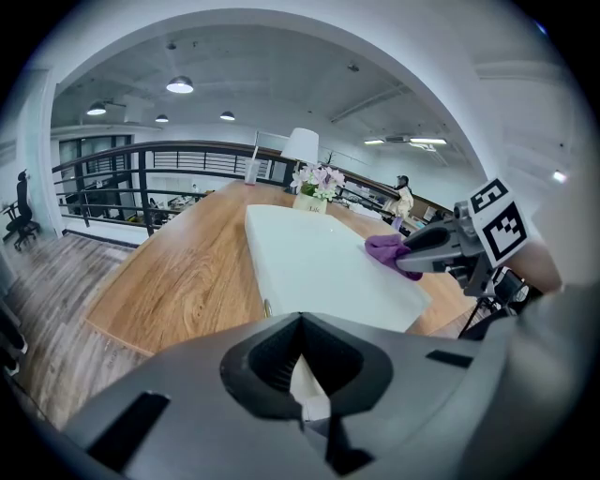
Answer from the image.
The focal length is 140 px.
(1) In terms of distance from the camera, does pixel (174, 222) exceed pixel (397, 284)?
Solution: Yes.
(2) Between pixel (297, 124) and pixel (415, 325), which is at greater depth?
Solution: pixel (297, 124)
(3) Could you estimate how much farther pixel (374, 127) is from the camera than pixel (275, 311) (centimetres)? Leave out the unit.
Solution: 364.9
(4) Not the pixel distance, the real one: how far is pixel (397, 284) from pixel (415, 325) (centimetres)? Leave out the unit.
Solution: 9.3
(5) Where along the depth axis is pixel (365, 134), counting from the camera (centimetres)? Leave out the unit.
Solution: 440.4
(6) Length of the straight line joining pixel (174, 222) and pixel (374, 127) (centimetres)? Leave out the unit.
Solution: 598.6
